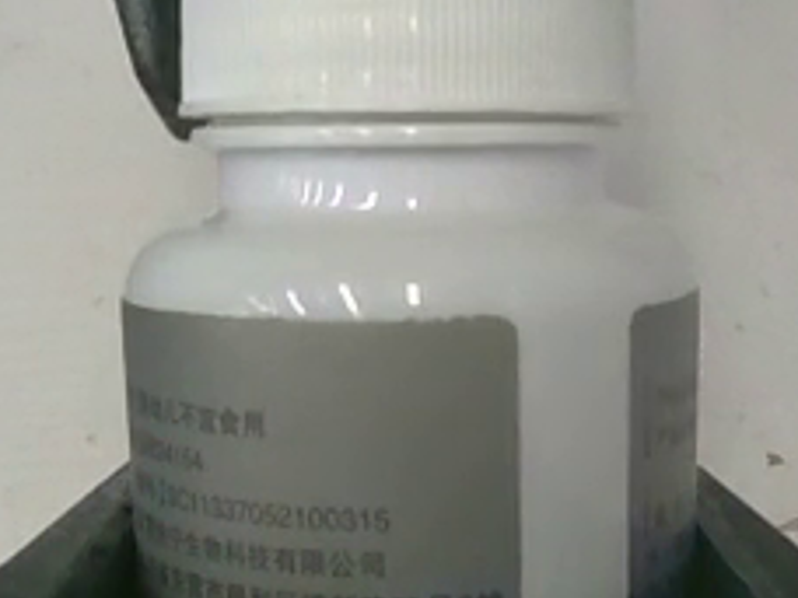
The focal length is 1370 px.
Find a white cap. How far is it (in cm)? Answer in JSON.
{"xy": [411, 29], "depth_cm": 10.0}
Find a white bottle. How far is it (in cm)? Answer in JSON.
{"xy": [411, 368], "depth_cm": 9.8}
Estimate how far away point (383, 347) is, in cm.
9.8
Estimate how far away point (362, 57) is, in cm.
10.1
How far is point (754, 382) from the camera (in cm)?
33.3
